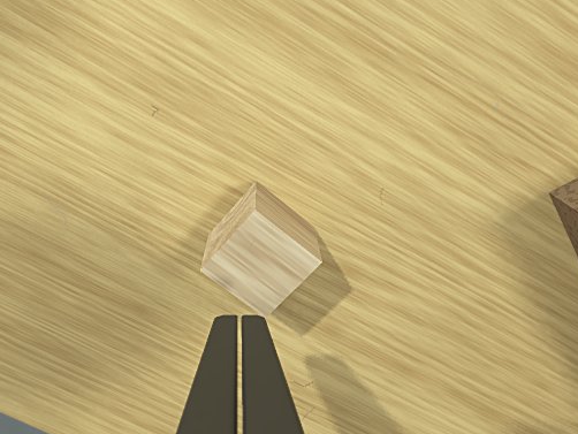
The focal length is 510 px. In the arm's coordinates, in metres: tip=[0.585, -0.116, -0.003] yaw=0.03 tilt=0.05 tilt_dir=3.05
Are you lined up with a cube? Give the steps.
Cube: pixel (261, 250)
Going straight down, the gripper lands at: (243, 272)
Gap right in the picture ≈ 0.006 m
Gap up in the picture ≈ 0.009 m
Picture right, in the arm's axes = (cos(yaw), sin(yaw)) = (cos(0.03), sin(0.03)) = (1.000, 0.030)
Picture up, in the arm's axes = (-sin(yaw), cos(yaw)) = (-0.030, 1.000)
Move = gap right × picture right + gap up × picture up = 0.006 × (1.000, 0.030) + 0.009 × (-0.030, 1.000) = (0.006, 0.009) m
Goal = tip + move = (0.585, -0.116) + (0.006, 0.009) = (0.591, -0.107) m
Length of the move = √(0.006² + 0.009²) = 0.011 m
Lined up (within 0.02 m)? 0.011 < 0.02, so yes
